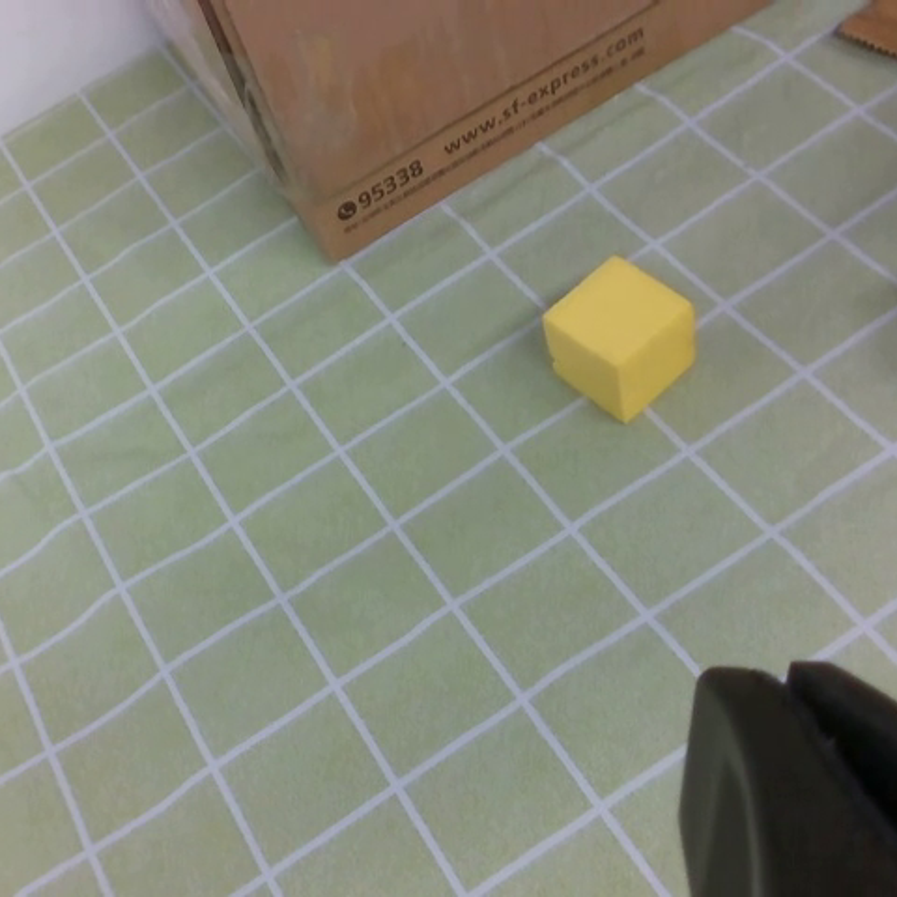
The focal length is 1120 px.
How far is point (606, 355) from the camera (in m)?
0.38
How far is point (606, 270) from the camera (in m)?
0.40
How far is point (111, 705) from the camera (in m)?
0.40
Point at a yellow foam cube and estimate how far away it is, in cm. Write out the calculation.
Location: (619, 333)
Edge pixels: (571, 385), (669, 288)
Span in pixels = √((669 − 571)² + (385 − 288)²) = 138 px
Real span ≈ 4.8 cm
Depth = focal length × real span ÷ span in pixels = 1120 × 4.8 ÷ 138 = 39.0 cm
